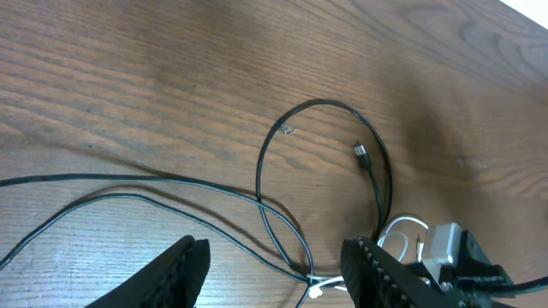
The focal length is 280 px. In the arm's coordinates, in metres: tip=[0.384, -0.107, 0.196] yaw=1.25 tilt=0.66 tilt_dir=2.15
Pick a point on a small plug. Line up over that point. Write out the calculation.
Small plug: at (362, 155)
Going straight down, the gripper lands at: (187, 195)
Error right in the image: about 0.217 m
Error up in the image: about 0.045 m
Image right, in the arm's axes = (cos(yaw), sin(yaw)) = (cos(1.25), sin(1.25)) = (0.315, 0.949)
Image up, in the arm's axes = (-sin(yaw), cos(yaw)) = (-0.949, 0.315)
Move = error right * image right + error up * image up = 0.217 * (0.315, 0.949) + 0.045 * (-0.949, 0.315) = (0.026, 0.220) m
New position = tip + move = (0.384, -0.107) + (0.026, 0.220) = (0.410, 0.113) m
Distance to move = sqrt(0.026^2 + 0.220^2) = 0.222 m
Already lined up (within 0.02 m)? 0.222 >= 0.02, so no
